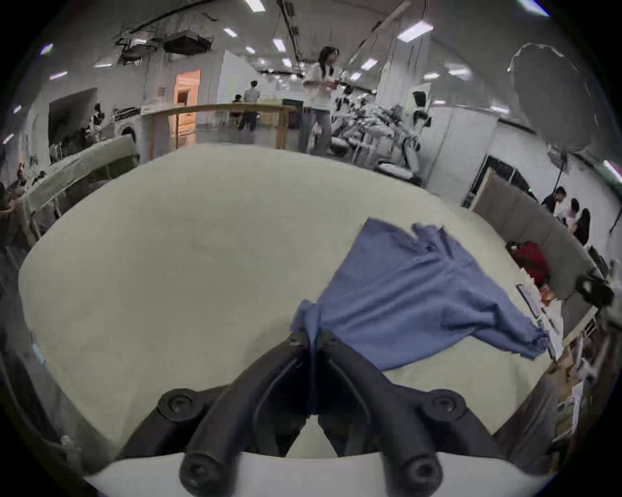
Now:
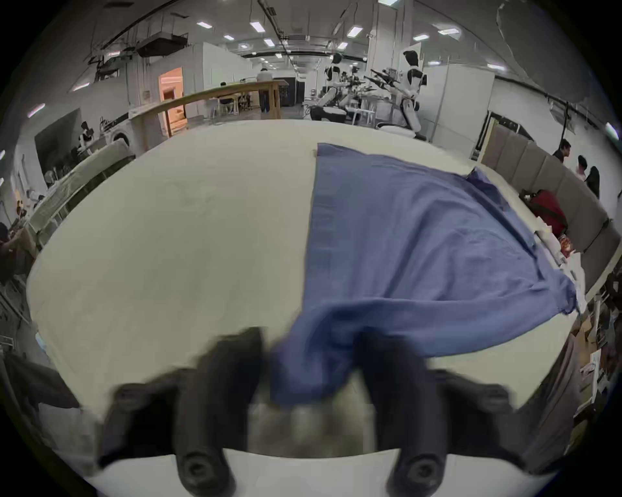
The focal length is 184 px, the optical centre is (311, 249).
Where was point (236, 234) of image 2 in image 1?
[241, 301]
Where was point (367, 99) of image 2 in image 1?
[371, 133]
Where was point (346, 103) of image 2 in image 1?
[350, 135]
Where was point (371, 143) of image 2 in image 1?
[369, 194]
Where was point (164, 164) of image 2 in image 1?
[168, 186]
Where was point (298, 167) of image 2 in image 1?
[298, 225]
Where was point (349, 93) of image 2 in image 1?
[354, 124]
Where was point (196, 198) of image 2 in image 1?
[201, 248]
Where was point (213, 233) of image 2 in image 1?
[219, 296]
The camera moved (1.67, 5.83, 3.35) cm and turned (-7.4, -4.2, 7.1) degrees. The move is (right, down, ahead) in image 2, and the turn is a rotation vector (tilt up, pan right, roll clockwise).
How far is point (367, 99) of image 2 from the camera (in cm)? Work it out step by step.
Same point in image 1: (371, 133)
Lens distortion: too large to triangulate
Depth by eye ≈ 287.1 cm
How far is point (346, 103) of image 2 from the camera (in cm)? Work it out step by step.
Same point in image 1: (350, 135)
Lens distortion: too large to triangulate
Depth by eye ≈ 361.1 cm
